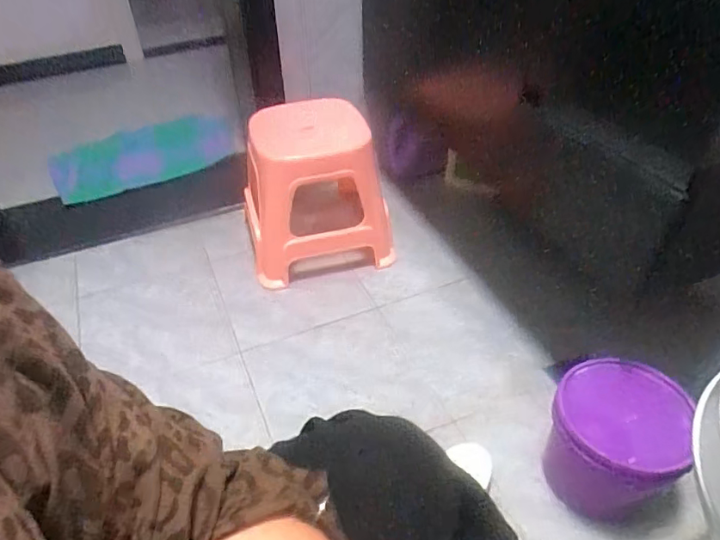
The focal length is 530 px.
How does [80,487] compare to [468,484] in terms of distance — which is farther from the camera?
[468,484]

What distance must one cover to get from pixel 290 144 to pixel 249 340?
0.443 meters

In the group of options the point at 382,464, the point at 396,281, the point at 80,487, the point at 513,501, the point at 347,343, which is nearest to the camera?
the point at 80,487

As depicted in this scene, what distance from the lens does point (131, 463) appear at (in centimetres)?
24.8

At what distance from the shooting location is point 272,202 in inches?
42.68

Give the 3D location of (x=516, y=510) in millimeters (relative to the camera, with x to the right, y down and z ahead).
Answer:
(238, 368, 824)

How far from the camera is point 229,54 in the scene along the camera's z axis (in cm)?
152.4

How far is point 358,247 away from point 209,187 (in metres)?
0.535

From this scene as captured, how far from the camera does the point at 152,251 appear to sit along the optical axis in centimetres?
123.3

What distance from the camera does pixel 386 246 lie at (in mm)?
1178

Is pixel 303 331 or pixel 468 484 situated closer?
pixel 468 484

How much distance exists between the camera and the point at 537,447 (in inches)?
35.40

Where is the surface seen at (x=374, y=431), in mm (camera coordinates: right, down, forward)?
(11, 126, 413)

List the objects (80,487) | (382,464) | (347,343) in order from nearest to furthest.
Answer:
(80,487) → (382,464) → (347,343)

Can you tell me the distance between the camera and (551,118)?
40.66 inches

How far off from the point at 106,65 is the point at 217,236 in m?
1.310

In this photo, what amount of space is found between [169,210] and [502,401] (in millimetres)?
1052

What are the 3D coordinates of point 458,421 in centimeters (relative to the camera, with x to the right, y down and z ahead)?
(16.7, 25.8, 90.9)

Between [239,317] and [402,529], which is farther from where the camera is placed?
[239,317]

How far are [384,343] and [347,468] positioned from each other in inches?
25.18

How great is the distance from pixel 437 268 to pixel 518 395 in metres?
0.345

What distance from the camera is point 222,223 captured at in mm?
1210

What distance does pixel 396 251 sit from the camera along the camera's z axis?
1222 mm
